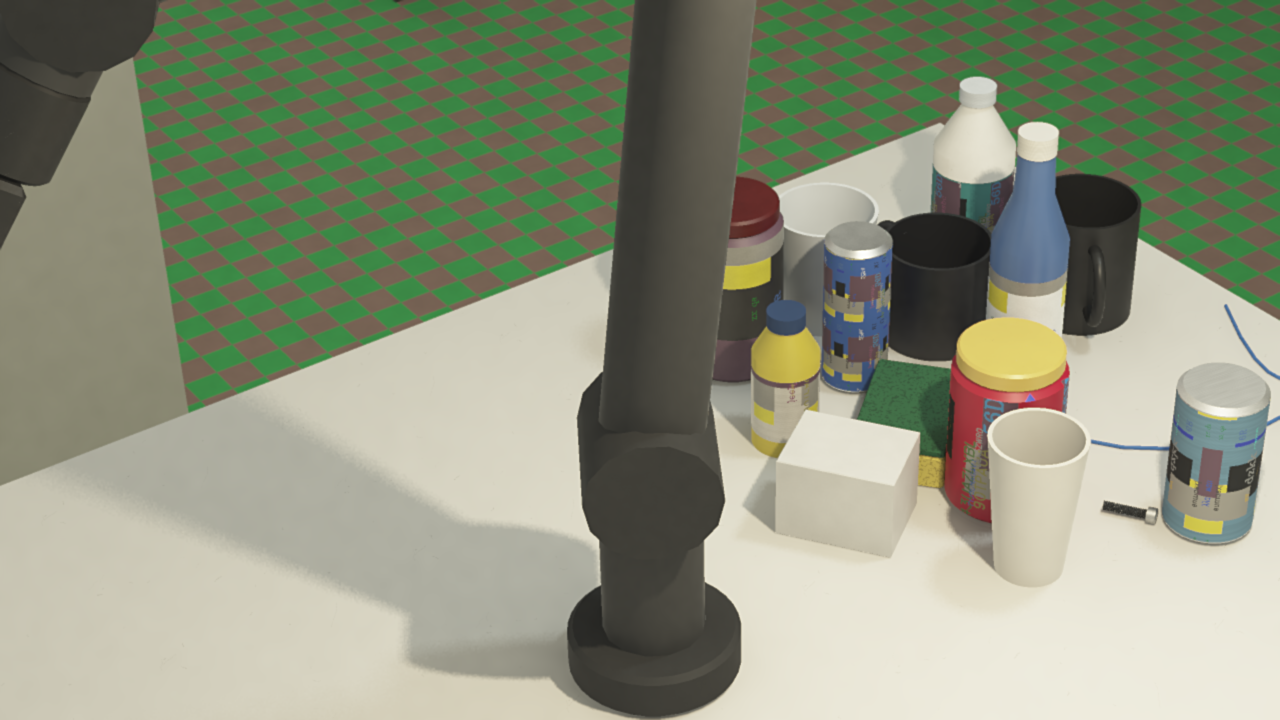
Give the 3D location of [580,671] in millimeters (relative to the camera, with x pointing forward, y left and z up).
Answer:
(1674, 40, -212)

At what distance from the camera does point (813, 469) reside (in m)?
1.781

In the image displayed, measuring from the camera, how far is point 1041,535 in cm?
173.6

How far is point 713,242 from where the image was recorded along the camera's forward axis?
1492 mm

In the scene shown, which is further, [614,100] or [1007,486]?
[614,100]

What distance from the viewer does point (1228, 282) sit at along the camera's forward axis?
3.343 meters

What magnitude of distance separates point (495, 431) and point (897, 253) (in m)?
0.370

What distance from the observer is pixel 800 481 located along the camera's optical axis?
5.878 feet

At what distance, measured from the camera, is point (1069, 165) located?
3.617 metres

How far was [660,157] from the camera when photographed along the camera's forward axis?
1452 millimetres

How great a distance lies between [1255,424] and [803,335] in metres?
0.340

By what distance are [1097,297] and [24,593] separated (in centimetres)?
86.2

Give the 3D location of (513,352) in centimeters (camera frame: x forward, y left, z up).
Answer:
(203.5, 10.5, 0.6)

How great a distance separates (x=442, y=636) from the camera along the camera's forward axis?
1.740 metres

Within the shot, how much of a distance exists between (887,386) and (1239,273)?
5.177ft

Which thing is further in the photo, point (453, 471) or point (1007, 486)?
point (453, 471)

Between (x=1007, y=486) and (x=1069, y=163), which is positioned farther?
(x=1069, y=163)
